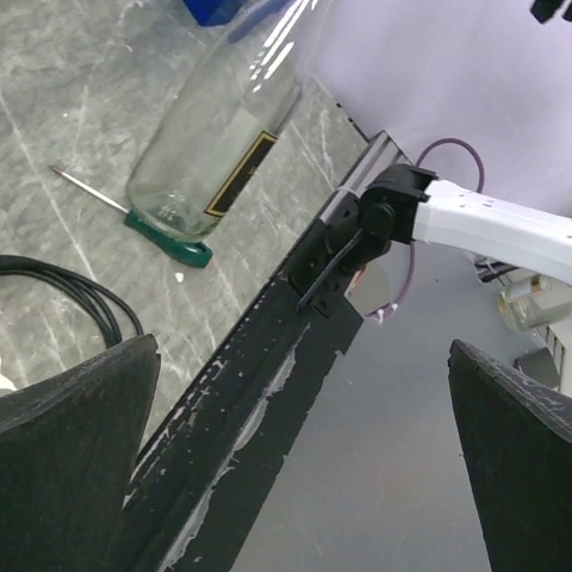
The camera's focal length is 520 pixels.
Query: What is the current distance between the fingertips and the bottle located at (228, 118)?
Options: 26.7 centimeters | 7.0 centimeters | 51.9 centimeters | 13.7 centimeters
Result: 26.7 centimeters
